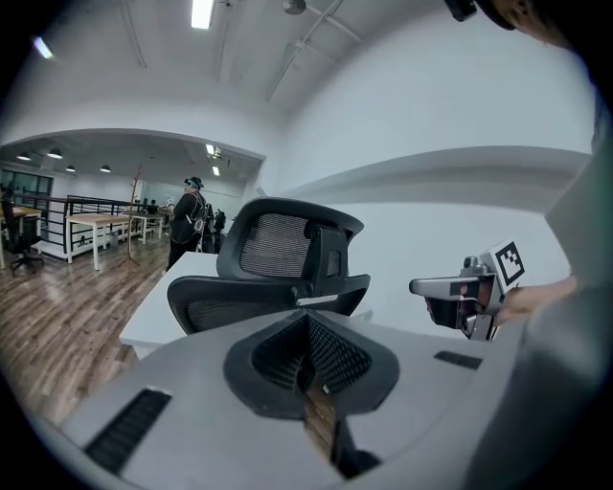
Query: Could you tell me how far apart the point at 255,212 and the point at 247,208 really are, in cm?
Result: about 1.6 cm
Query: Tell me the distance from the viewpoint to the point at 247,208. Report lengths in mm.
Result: about 233 mm
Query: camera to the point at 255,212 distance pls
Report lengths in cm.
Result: about 23.8 cm
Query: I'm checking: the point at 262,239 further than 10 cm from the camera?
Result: yes
